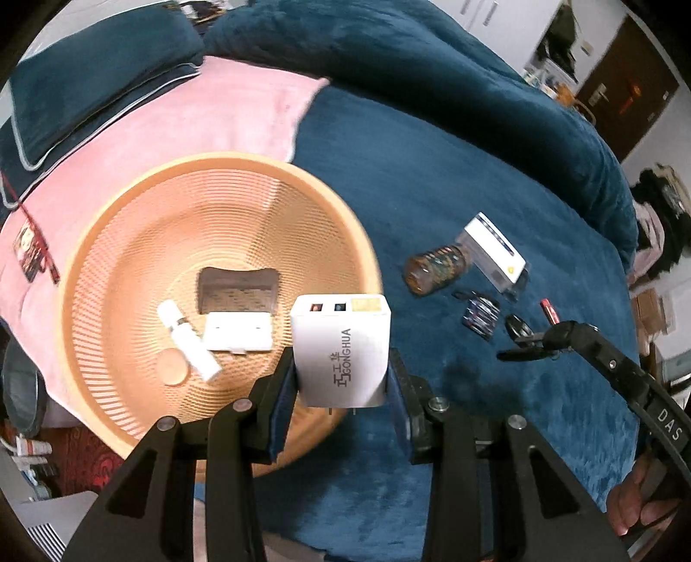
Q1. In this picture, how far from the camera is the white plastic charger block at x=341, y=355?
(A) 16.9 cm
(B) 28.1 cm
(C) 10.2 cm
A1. C

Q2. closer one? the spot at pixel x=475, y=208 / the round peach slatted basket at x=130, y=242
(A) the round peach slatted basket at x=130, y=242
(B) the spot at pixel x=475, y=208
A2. A

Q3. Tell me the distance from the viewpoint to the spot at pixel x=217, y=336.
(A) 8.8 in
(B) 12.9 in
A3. A

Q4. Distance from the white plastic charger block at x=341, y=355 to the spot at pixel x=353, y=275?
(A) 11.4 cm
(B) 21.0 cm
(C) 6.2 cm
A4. A

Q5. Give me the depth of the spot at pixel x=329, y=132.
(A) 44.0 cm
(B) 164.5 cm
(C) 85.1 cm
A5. A

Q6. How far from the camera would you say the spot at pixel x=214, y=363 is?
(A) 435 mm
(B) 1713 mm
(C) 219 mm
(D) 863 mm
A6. C

